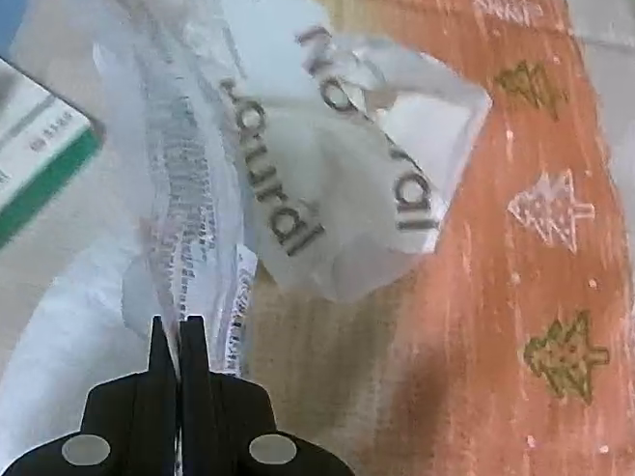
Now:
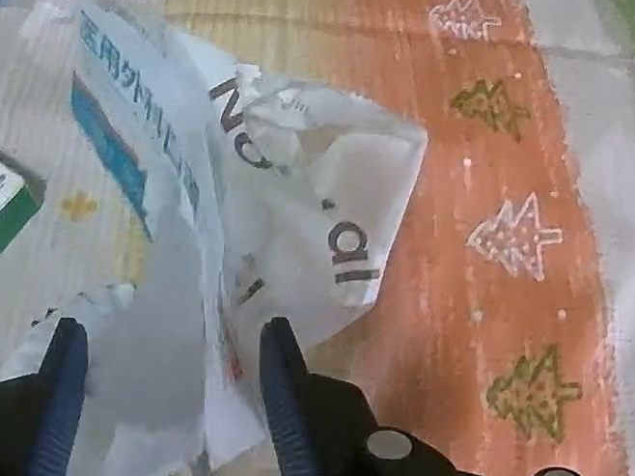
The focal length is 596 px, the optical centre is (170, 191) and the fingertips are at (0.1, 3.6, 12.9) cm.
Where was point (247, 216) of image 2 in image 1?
[315, 163]
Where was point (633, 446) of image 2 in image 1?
out of view
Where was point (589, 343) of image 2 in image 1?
[616, 312]
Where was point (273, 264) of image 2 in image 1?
[337, 210]
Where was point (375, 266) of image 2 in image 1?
[436, 217]
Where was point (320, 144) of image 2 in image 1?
[382, 103]
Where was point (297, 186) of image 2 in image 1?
[368, 136]
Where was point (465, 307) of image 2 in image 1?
[504, 269]
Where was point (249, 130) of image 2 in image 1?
[336, 75]
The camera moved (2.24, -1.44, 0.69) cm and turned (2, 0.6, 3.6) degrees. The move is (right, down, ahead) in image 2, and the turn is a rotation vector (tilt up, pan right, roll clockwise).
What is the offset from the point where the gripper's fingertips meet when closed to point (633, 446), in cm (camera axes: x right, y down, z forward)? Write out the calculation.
Match in image 1: out of view, so can't triangulate
Estimated depth ≈ 16.5 cm
Right of the camera ≈ 18.3 cm
Down from the camera ≈ 10.1 cm
Offset = (right, down, depth) − fingertips = (18.3, 10.1, 16.5) − (0.1, 3.6, 12.9) = (18.2, 6.5, 3.6) cm
If I closed now, would that point be between the fingertips? no
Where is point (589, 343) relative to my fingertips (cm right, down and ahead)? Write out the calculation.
Match in image 1: (616, 312)
Lens distortion: too large to triangulate
Estimated depth ≈ 19.3 cm
Right of the camera ≈ 17.1 cm
Down from the camera ≈ 6.2 cm
Offset = (right, down, depth) − fingertips = (17.1, 6.2, 19.3) − (0.1, 3.6, 12.9) = (17.0, 2.6, 6.4) cm
If I closed now, would that point be between the fingertips? no
